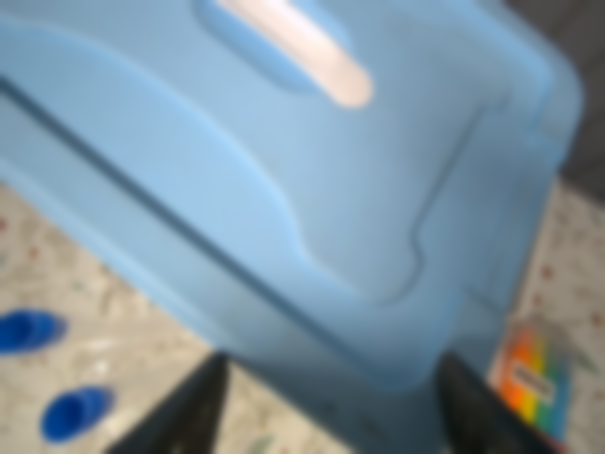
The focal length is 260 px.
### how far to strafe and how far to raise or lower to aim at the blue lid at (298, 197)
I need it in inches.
Left: 1 in, up: 2 in.

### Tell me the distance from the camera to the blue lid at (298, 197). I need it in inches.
Approx. 4 in.

